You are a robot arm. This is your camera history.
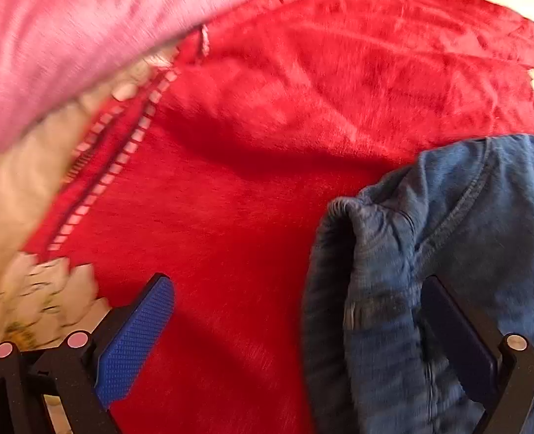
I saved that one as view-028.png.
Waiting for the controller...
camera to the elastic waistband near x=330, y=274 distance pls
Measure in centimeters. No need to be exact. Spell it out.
Twelve centimetres
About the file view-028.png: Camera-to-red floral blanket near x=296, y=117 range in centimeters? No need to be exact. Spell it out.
Seventeen centimetres
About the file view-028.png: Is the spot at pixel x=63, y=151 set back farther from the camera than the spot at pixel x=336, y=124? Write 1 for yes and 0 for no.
1
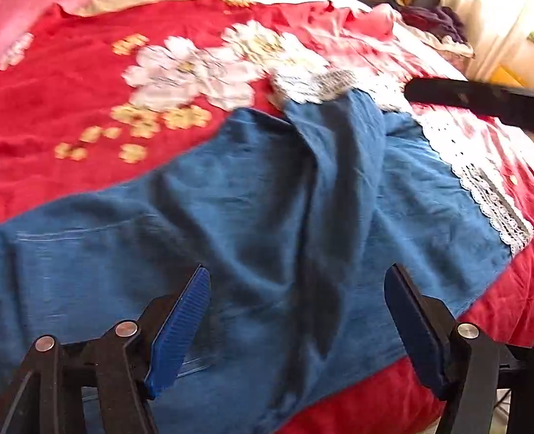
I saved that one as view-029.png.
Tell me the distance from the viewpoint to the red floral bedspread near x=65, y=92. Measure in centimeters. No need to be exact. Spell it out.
Twenty-six centimetres
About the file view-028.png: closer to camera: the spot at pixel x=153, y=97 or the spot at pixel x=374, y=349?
The spot at pixel x=374, y=349
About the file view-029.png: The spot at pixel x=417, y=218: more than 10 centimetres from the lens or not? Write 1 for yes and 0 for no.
1
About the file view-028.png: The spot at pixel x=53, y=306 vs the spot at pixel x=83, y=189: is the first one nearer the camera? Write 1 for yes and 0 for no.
1
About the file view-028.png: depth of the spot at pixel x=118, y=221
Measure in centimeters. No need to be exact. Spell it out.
Sixteen centimetres
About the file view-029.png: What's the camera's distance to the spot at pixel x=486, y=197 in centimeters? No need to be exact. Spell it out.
Twenty-eight centimetres
